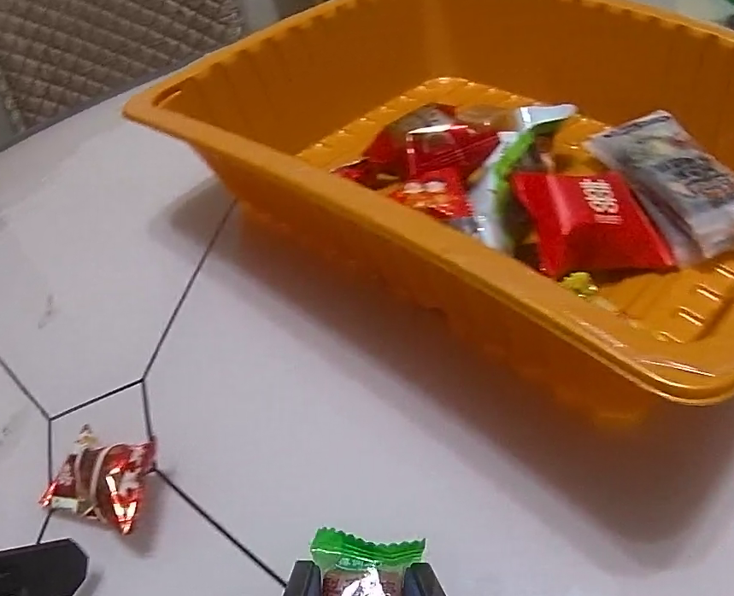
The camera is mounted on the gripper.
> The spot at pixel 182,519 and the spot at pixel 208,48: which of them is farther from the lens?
the spot at pixel 208,48
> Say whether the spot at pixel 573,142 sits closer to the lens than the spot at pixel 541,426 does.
no
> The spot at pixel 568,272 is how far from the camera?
approx. 22.2 cm
